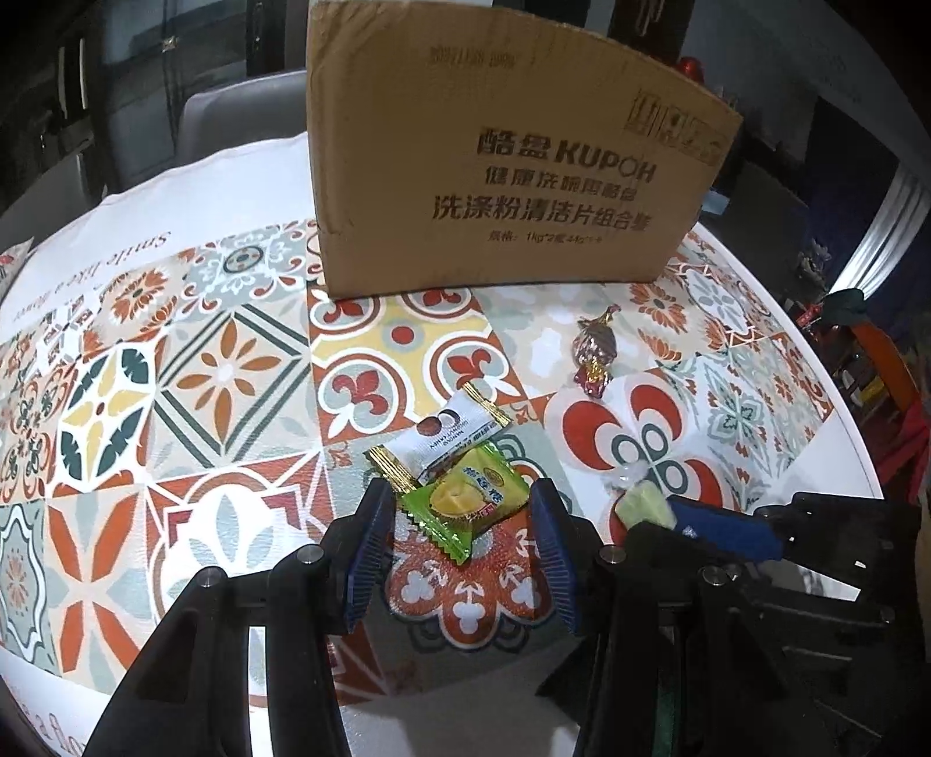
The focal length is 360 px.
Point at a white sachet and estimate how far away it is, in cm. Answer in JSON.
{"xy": [448, 439], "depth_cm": 13.3}
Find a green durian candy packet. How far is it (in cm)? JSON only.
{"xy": [465, 506], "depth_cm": 11.4}
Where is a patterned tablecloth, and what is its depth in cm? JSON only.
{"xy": [174, 379], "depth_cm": 13.9}
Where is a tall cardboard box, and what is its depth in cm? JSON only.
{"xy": [500, 156], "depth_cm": 12.8}
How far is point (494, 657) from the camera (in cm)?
9.8
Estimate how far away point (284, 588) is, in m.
0.064
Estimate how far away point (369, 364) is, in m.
0.159
